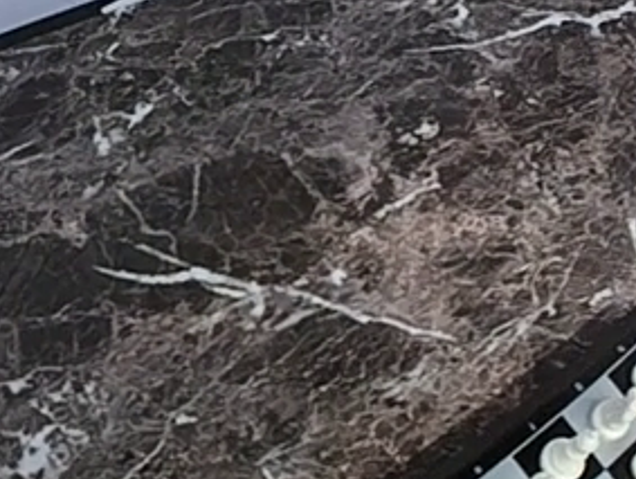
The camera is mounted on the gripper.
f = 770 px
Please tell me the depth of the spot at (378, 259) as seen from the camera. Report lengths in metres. 0.376 m
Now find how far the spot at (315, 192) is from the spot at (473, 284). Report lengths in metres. 0.092 m
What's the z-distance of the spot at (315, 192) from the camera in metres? 0.393 m
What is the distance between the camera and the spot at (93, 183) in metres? 0.381 m
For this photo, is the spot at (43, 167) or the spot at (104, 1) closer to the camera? the spot at (43, 167)
